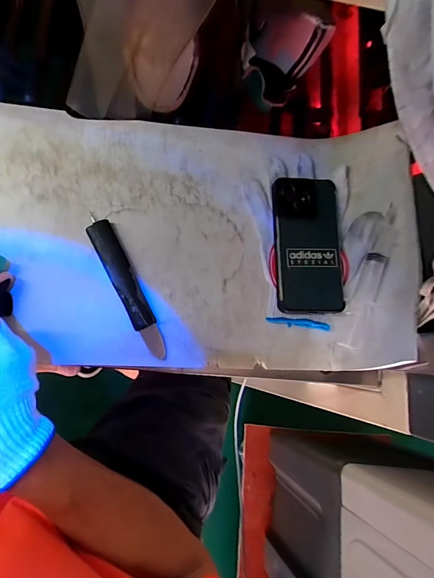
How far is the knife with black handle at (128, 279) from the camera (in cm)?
41.3
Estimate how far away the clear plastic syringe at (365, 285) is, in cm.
41.8
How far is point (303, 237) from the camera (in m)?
0.432
